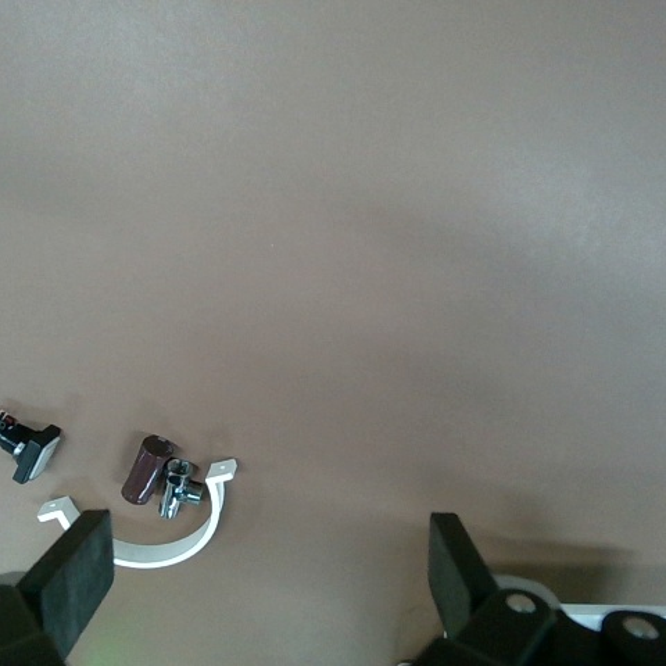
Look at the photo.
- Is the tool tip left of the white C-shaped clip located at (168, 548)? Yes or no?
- no
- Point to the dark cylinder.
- (144, 468)
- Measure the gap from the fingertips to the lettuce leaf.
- I don't see the lettuce leaf anywhere in the frame.
